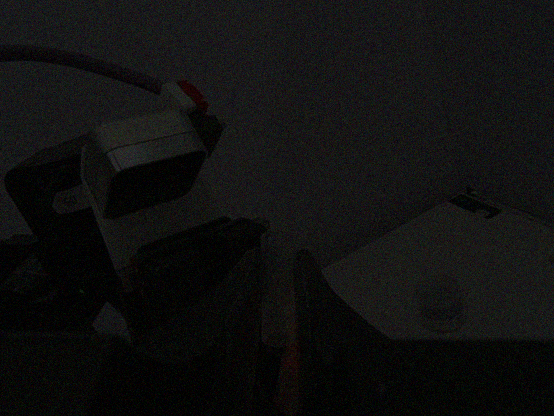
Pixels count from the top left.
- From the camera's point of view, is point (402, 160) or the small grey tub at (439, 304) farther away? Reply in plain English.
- That's point (402, 160).
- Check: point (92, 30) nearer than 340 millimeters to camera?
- Nope
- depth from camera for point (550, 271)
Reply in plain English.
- About 582 millimeters from the camera.
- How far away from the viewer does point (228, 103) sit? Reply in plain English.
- About 696 millimeters from the camera.
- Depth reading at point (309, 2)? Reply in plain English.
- It's roughly 686 millimeters from the lens.
